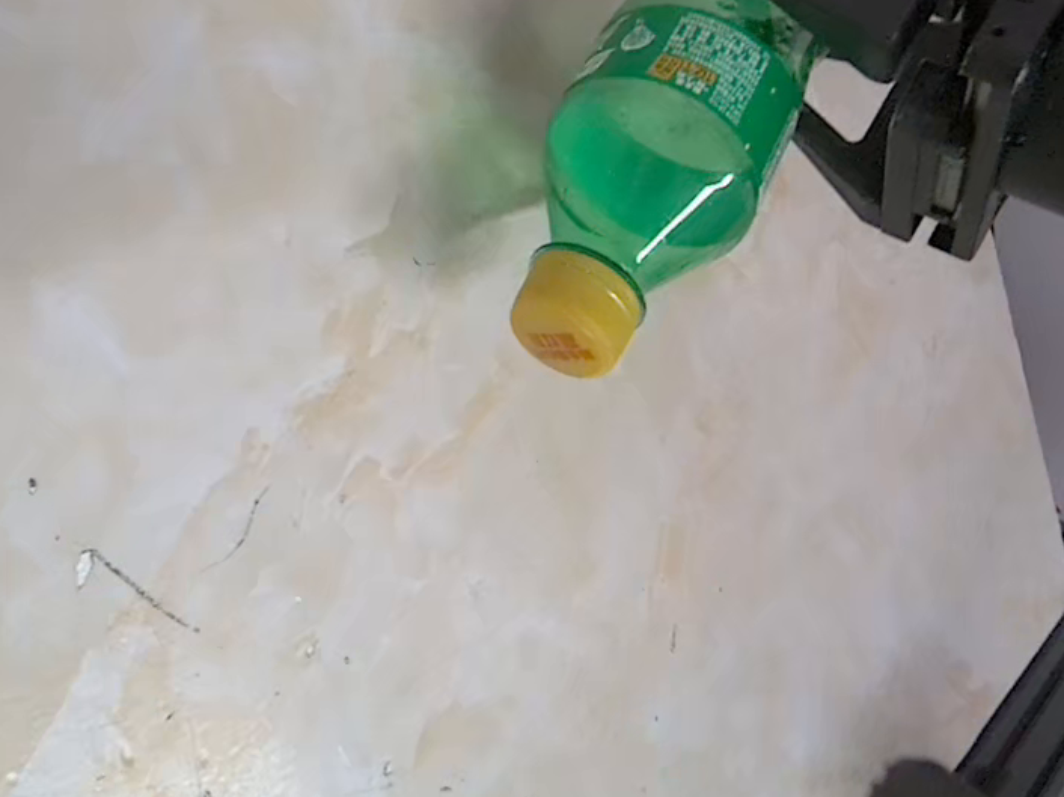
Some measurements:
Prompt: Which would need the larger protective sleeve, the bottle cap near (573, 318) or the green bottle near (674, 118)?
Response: the green bottle

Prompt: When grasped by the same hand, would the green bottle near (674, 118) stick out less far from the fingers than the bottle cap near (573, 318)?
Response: no

